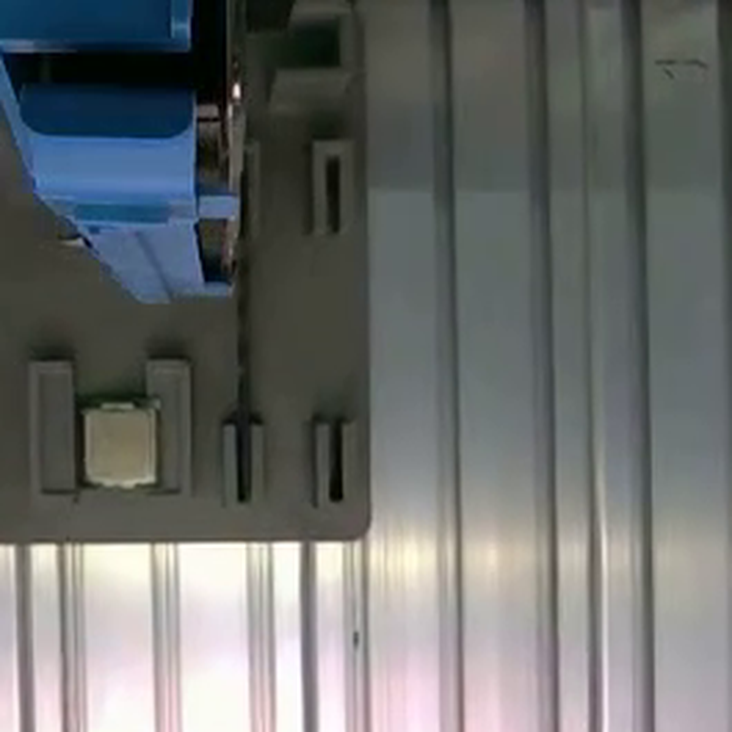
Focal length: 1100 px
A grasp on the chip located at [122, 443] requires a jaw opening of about 29 millimetres.
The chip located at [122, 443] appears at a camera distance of 442 millimetres.
